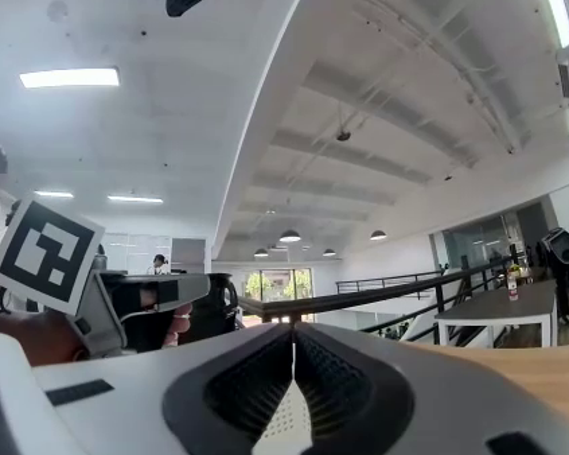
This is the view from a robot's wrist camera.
Query: camera to the spot at 215,300 distance pls
Result: approximately 82 cm
Query: Tell me the distance between the spot at 404,113 and the spot at 419,136.
Result: approximately 61 cm
Query: Is the distance from the camera to the spot at 419,136 greater than the distance to the spot at 271,62?
Result: yes
Query: How far back from the lens is the spot at 404,113?
Result: approximately 298 cm
